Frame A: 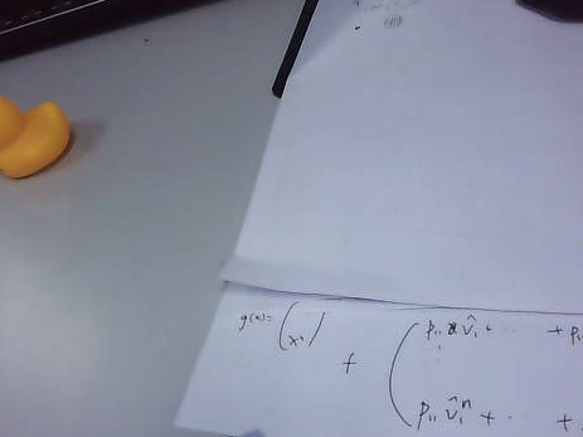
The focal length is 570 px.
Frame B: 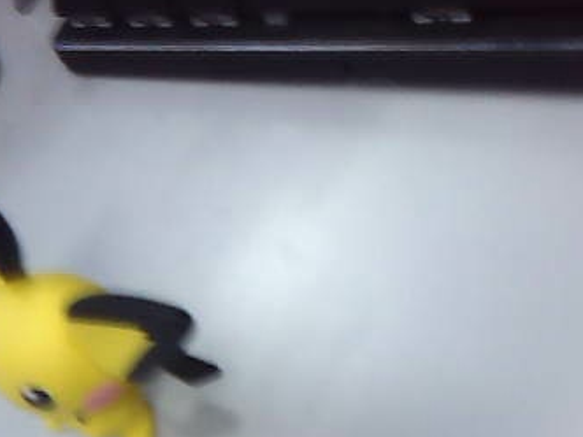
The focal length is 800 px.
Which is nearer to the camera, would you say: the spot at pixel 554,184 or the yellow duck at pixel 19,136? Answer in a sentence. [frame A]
I'd say the spot at pixel 554,184.

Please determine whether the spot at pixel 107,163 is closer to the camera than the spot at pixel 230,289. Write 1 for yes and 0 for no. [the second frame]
0

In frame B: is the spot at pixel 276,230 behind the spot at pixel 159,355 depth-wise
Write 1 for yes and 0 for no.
1

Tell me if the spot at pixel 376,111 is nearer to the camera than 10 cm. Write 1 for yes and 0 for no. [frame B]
0

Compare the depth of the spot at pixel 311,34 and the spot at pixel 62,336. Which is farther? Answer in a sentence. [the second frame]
I think the spot at pixel 311,34.

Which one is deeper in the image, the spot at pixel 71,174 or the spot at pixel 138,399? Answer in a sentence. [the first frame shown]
That would be the spot at pixel 71,174.

